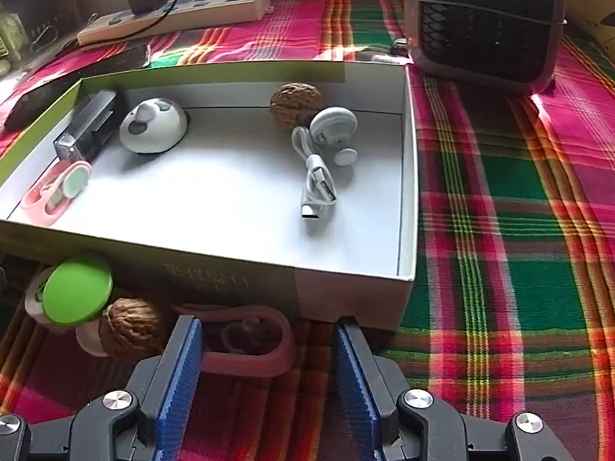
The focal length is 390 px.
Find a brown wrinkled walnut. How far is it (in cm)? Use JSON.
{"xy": [295, 103], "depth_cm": 20.1}
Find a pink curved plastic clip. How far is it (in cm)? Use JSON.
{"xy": [46, 201], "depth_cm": 19.3}
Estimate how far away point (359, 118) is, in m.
0.220
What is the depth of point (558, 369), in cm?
10.9
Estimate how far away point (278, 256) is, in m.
0.165
